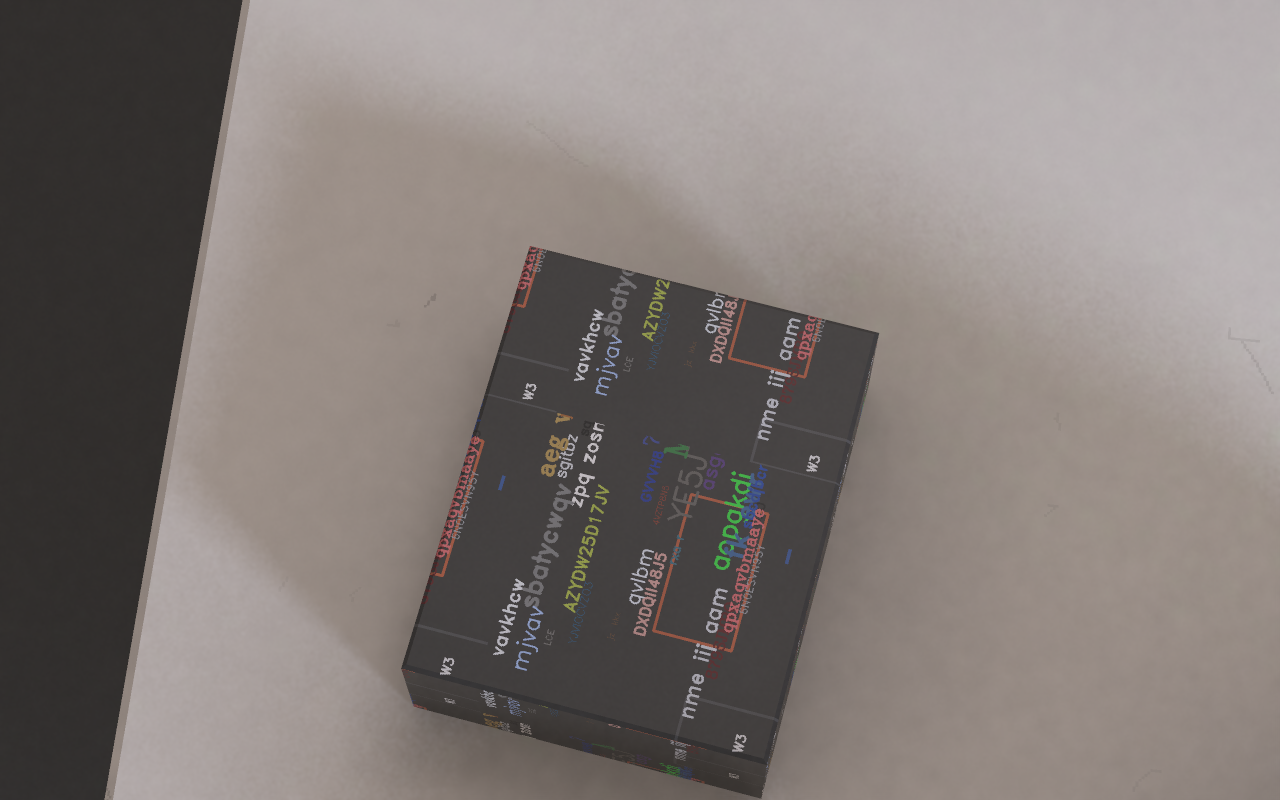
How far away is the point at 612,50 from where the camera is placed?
0.597m

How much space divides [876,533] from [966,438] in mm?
26

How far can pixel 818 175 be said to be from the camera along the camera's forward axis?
588 mm

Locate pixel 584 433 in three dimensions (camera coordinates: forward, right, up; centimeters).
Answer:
(53.8, -1.0, -0.6)

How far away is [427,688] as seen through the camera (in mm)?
534

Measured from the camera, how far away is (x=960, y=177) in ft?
1.929

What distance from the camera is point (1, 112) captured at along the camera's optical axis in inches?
64.35

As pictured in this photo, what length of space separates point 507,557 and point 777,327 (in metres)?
0.066

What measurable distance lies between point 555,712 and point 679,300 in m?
0.080

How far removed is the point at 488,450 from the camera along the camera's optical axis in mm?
537

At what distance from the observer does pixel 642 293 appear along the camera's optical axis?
54.7 centimetres

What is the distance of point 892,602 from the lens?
0.559 metres

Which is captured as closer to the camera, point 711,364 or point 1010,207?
point 711,364

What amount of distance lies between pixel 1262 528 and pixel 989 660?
59 millimetres

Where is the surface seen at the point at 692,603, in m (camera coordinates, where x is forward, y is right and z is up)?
(0.528, 0.009, -0.036)

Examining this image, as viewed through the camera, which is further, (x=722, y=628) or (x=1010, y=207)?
(x=1010, y=207)

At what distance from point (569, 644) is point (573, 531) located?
21 millimetres

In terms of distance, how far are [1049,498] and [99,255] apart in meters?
1.108

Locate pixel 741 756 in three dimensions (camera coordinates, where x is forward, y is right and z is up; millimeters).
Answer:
(519, 18, -62)

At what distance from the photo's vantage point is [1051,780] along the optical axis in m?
0.548
